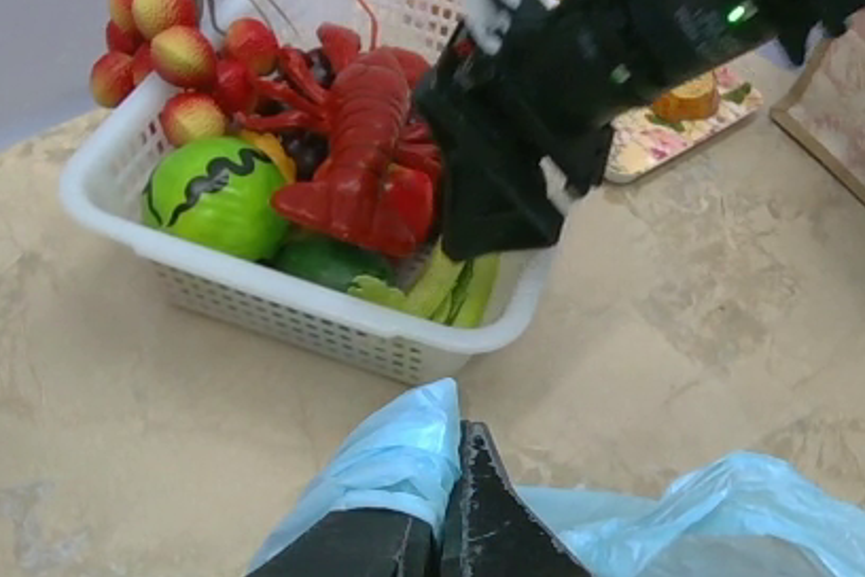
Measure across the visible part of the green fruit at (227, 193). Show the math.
Physical size: about 6.7 cm
Edges: (156, 169), (275, 209)
Size in pixels = sqrt((275 - 156)^2 + (209 - 169)^2) = 126 px
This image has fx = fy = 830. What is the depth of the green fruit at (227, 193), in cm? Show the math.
Depth = focal length * physical size / size in pixels = 830 * 6.7 / 126 = 44.1 cm
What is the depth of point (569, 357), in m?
0.550
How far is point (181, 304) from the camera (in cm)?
51.4
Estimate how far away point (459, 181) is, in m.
0.401
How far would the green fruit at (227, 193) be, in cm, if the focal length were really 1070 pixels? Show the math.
Depth = focal length * physical size / size in pixels = 1070 * 6.7 / 126 = 56.9 cm
